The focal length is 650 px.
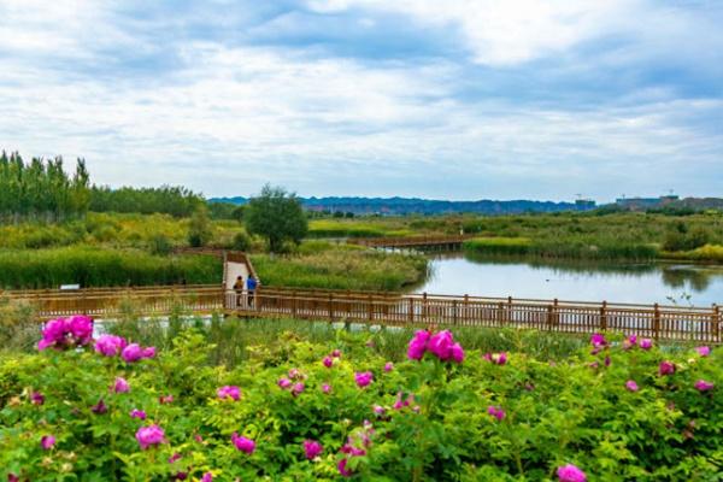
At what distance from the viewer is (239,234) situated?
45.3m

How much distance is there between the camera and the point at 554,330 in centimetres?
1788

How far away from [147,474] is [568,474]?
2049 millimetres

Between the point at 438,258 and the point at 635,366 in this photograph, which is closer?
the point at 635,366

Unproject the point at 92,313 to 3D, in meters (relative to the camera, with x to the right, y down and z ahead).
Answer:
(-8.47, 2.29, 20.36)

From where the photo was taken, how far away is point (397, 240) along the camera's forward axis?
2579 inches

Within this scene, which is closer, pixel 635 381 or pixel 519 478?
pixel 519 478

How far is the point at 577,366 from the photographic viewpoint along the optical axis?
526cm

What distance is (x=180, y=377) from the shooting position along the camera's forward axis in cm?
567

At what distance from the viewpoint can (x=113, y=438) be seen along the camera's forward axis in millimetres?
3412

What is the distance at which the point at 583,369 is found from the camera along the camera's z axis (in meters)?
5.20

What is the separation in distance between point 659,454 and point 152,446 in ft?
10.9

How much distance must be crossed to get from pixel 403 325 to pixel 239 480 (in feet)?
53.0

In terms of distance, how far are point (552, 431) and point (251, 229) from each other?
135 feet

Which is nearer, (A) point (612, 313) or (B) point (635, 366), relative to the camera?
(B) point (635, 366)

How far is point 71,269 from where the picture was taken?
29.8 metres

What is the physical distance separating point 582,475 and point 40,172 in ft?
230

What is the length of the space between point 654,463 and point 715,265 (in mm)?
53871

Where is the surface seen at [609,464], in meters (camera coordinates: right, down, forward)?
(1.43, 1.29, 3.73)

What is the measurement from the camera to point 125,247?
132 ft

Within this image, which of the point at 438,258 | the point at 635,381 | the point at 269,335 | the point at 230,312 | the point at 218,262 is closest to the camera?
the point at 635,381

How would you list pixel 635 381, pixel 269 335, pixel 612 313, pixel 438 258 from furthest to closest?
1. pixel 438 258
2. pixel 612 313
3. pixel 269 335
4. pixel 635 381

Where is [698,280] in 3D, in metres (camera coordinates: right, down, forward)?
(21.74, 2.53, 41.81)
